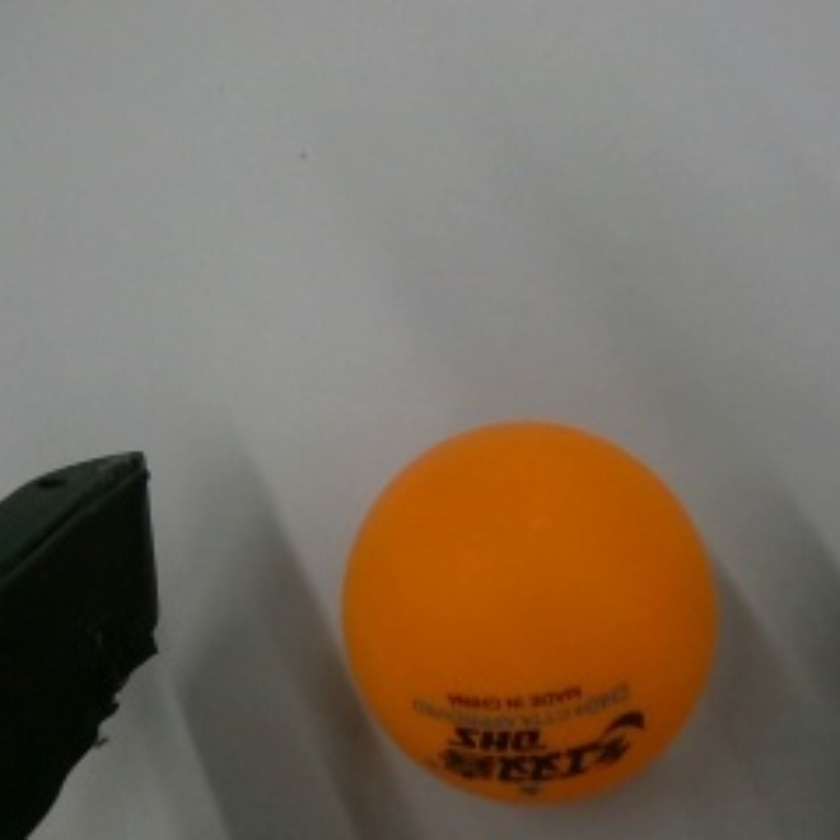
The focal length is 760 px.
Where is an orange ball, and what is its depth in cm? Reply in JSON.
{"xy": [530, 610], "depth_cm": 6.7}
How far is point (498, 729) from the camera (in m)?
0.07
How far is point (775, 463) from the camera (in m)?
0.11
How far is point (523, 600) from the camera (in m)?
0.07
